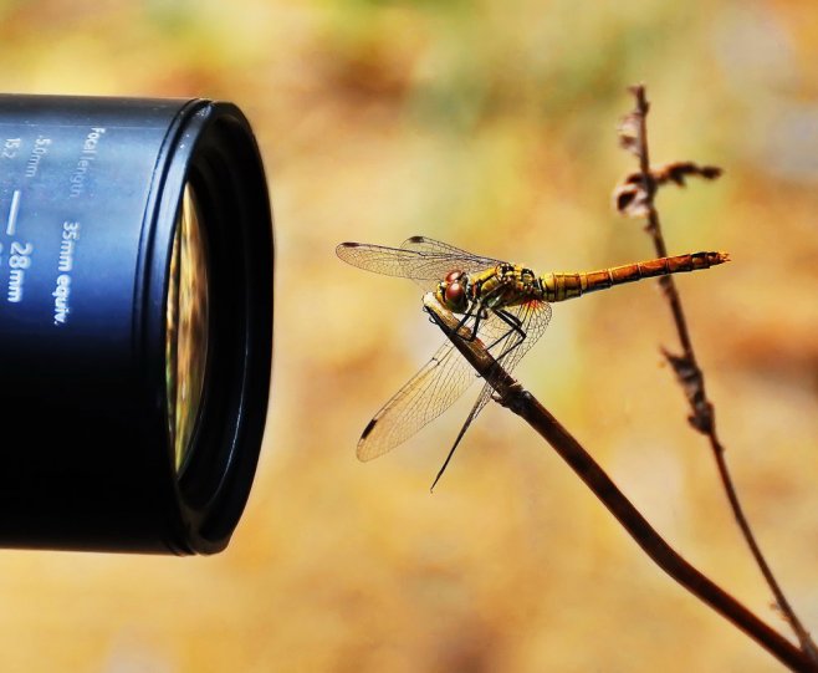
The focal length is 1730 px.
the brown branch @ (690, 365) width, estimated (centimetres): 0.3
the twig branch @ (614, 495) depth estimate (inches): 7.8
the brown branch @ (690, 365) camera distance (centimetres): 20.5
